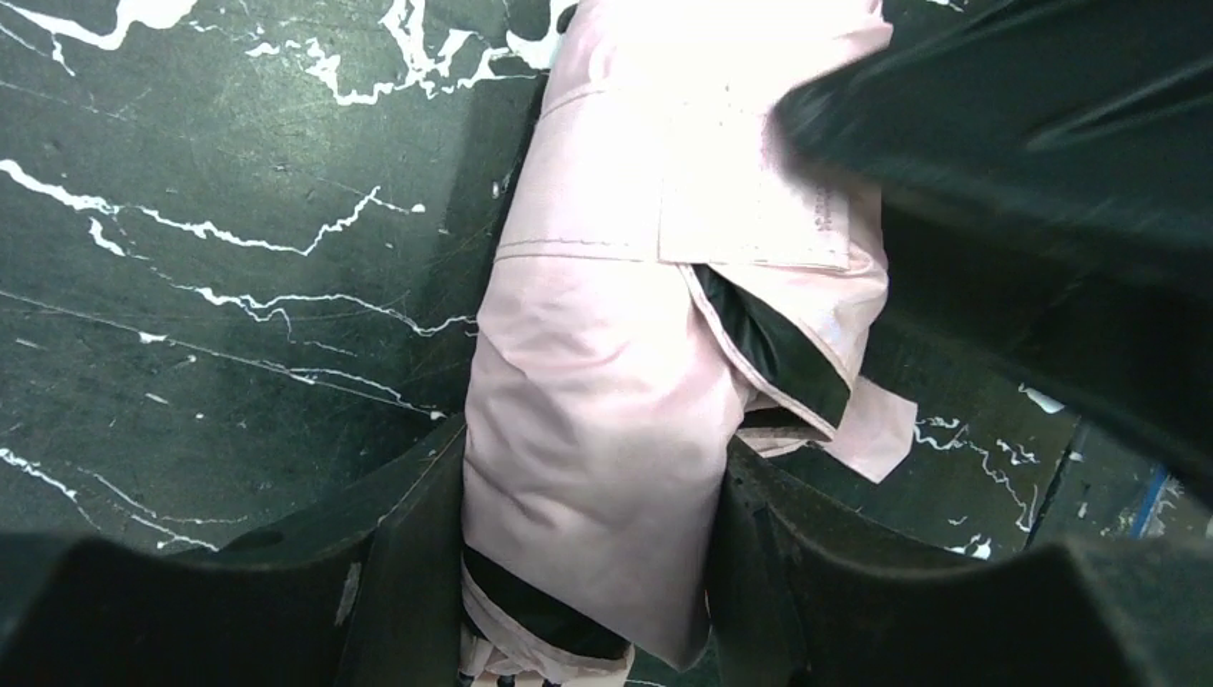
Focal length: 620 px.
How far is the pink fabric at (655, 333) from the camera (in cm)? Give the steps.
Physical span: about 7.0 cm
Edges: (479, 333), (866, 333)
Span in the image = 866 - 479 = 387 px
Depth = focal length * physical span / span in the image = 620 * 7.0 / 387 = 11.2 cm
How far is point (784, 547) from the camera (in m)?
0.079
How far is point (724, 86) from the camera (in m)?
0.106
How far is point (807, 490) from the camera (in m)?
0.098
